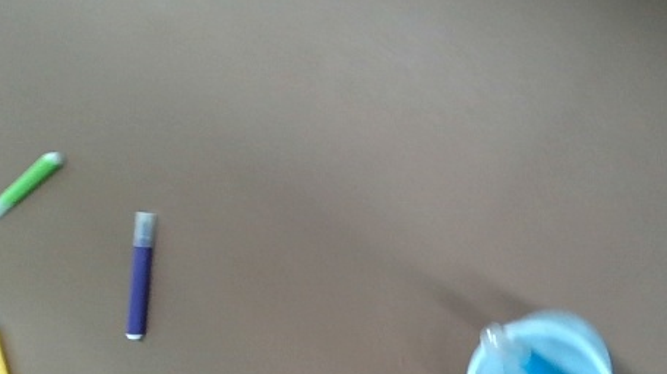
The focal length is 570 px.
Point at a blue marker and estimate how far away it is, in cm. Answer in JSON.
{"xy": [144, 233], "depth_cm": 57.5}
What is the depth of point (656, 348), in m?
0.402
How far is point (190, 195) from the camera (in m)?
0.560
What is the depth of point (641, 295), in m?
0.405
